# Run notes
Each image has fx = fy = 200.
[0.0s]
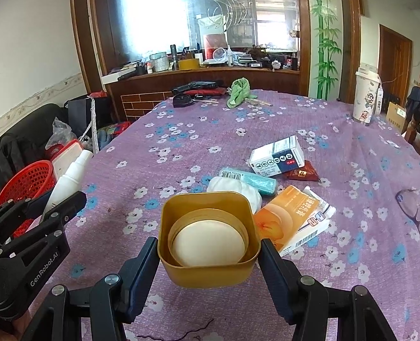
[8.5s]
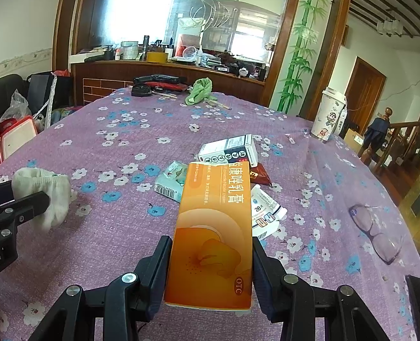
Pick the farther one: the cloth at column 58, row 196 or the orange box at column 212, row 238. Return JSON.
{"estimate": "cloth"}
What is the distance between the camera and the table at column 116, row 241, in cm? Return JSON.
{"estimate_cm": 16.8}
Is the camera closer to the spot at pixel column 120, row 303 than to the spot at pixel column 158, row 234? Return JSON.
{"estimate": true}
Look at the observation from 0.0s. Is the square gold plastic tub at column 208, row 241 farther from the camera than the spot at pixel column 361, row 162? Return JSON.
{"estimate": false}
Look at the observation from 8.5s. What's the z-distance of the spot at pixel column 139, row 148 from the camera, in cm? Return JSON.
{"estimate_cm": 31.0}
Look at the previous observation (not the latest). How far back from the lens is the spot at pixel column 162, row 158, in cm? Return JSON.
{"estimate_cm": 37.0}
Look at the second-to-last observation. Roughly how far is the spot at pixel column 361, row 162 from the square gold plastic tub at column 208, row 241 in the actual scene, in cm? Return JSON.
{"estimate_cm": 37.9}
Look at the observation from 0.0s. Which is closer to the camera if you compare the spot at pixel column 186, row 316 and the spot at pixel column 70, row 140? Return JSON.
{"estimate": "spot at pixel column 186, row 316"}
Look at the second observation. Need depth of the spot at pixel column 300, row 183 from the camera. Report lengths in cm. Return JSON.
{"estimate_cm": 32.5}
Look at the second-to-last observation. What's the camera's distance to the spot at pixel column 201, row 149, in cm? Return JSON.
{"estimate_cm": 38.4}
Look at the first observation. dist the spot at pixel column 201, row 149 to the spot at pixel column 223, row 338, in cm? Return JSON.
{"estimate_cm": 32.3}
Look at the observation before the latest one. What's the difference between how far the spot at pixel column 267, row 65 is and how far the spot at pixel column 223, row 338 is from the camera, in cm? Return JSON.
{"estimate_cm": 63.8}
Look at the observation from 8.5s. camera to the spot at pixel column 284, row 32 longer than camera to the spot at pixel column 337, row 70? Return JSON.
{"estimate": false}
